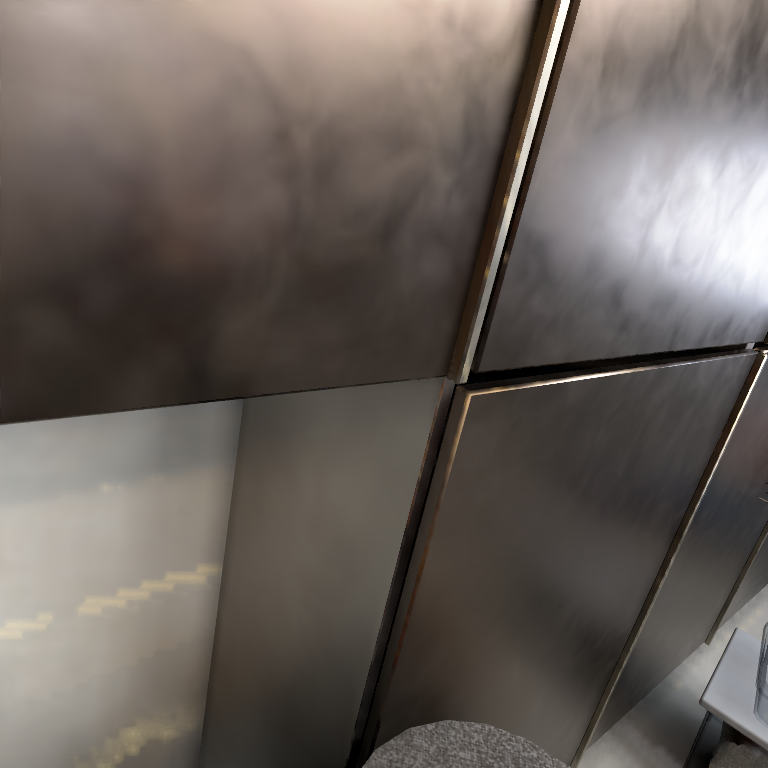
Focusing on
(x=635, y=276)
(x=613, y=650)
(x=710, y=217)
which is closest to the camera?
(x=635, y=276)

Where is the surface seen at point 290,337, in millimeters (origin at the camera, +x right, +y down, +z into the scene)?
(-56, -28, 346)

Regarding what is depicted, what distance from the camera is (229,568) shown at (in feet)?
2.785

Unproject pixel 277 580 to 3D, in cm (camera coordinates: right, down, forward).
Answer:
(-13.6, 25.0, 74.0)

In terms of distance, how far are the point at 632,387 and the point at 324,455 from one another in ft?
1.206

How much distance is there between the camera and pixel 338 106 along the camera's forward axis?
0.306 m

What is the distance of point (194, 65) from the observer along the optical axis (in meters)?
0.255

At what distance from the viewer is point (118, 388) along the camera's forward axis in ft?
0.960

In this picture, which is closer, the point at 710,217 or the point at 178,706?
the point at 710,217

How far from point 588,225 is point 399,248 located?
0.210 m

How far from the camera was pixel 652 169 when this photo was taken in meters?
0.521

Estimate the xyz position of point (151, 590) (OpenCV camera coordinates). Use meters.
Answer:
(-0.321, 0.285, 0.803)

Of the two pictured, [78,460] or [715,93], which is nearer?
[715,93]

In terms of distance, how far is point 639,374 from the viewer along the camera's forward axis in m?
0.680

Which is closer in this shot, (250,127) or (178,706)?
(250,127)

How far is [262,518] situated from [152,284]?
1.728ft

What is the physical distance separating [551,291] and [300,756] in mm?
647

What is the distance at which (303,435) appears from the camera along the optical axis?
2.177ft

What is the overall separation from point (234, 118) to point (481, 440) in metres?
0.343

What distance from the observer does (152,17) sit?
0.783 ft

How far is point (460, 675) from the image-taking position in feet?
2.310

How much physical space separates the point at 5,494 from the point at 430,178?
56.7 cm

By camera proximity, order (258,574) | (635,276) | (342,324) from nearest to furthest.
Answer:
(342,324)
(635,276)
(258,574)
